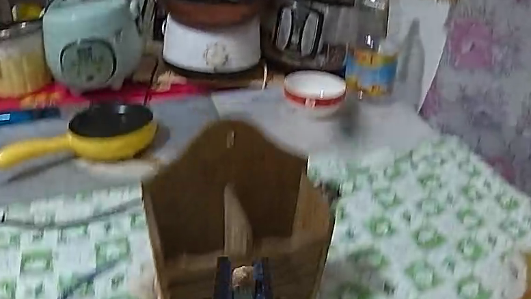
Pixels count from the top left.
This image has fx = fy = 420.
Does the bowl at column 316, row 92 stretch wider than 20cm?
no

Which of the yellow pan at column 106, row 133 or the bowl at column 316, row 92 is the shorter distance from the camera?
yellow pan

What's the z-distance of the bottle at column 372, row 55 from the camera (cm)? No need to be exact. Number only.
79

